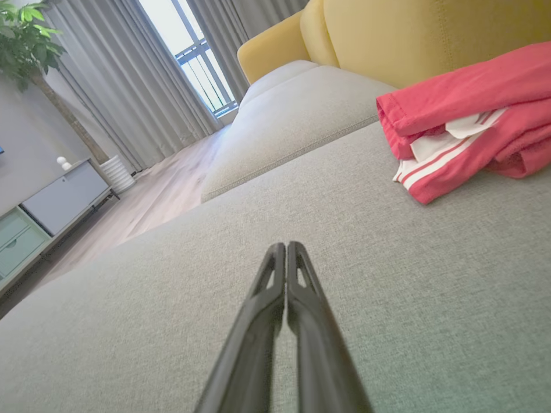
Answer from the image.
Query: I'm wondering how far pixel [304, 32] is from pixel [542, 346]. Report lengths in inches.
Result: Approx. 100.7 inches.
Query: Find the distance between pixel [391, 199] and the camera. Report lengths in inches.
Result: Approx. 9.8 inches.
Query: How much distance separates the camera from pixel [304, 32]? Report lengths in inches.
Result: Approx. 89.2 inches.
Query: Depth check: which is nearer the camera, pixel [49, 128] or pixel [365, 123]?
Result: Pixel [365, 123].
Query: Which of pixel [415, 312] and pixel [309, 13] is at the front, depth-wise?
Result: Pixel [415, 312].
Query: camera to pixel [542, 346] distance pls
Report lengths in inches.
Result: Approx. 4.8 inches.
Query: How much distance lies between pixel [415, 312] and pixel [49, 128], point to point? Report lengths in inches.
Result: Approx. 150.8 inches.
